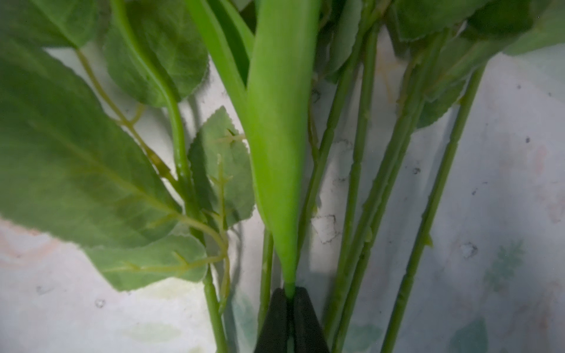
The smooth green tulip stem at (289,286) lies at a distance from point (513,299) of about 16.1 cm.
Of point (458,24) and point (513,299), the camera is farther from point (513,299).
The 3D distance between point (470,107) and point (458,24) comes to 5.0 cm.
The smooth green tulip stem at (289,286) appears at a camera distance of 8.4 cm.
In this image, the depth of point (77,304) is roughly 9.0 cm.
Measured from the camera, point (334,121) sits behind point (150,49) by 2.5 cm.
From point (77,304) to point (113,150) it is 7.8 cm.
